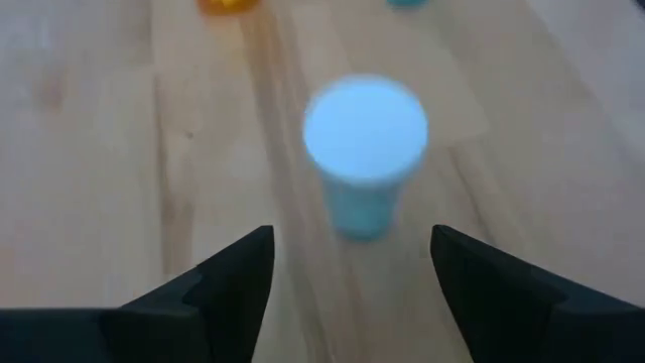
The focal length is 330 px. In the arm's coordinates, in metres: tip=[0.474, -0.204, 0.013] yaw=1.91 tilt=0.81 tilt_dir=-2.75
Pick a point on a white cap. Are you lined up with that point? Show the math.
White cap: pixel (366, 122)
Where the gripper would land if lowered straight down: (355, 241)
Error right in the picture ≈ 0.002 m
Error up in the picture ≈ 0.013 m
Picture right, in the arm's axes = (cos(yaw), sin(yaw)) = (cos(1.91), sin(1.91)) = (-0.333, 0.943)
Picture up, in the arm's axes = (-sin(yaw), cos(yaw)) = (-0.943, -0.333)
Move = error right · picture right + error up · picture up = 0.002 · (-0.333, 0.943) + 0.013 · (-0.943, -0.333) = (-0.013, -0.002) m
Target = tip + move = (0.474, -0.204) + (-0.013, -0.002) = (0.461, -0.206) m
Distance to move = √((-0.013)² + (-0.002)²) = 0.013 m
Lined up (within 0.02 m)? 0.013 < 0.02, so yes
